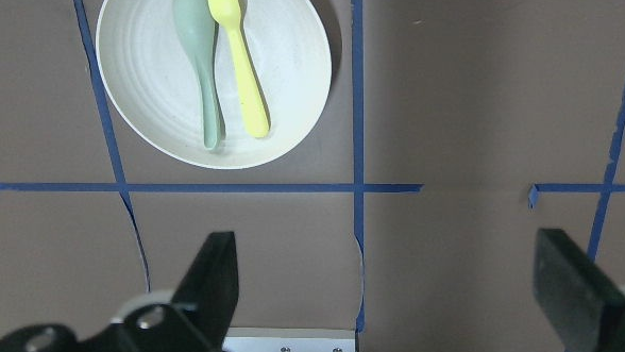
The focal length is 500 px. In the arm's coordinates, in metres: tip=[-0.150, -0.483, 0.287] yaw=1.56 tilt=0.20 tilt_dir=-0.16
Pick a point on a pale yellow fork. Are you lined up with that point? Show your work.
Pale yellow fork: at (239, 51)
Where the gripper would land: (378, 31)
Offset right in the picture ≈ -0.120 m
Offset up in the picture ≈ -0.012 m
Picture right, in the arm's axes = (cos(yaw), sin(yaw)) = (cos(1.56), sin(1.56)) = (0.011, 1.000)
Picture up, in the arm's axes = (-sin(yaw), cos(yaw)) = (-1.000, 0.011)
Move = offset right × picture right + offset up × picture up = -0.120 × (0.011, 1.000) + (-0.012) × (-1.000, 0.011) = (0.011, -0.120) m
Goal = tip + move = (-0.150, -0.483) + (0.011, -0.120) = (-0.139, -0.603) m
Distance to move = √(0.011² + (-0.120)²) = 0.121 m
Lined up (within 0.02 m)? 0.121 ≥ 0.02, so no
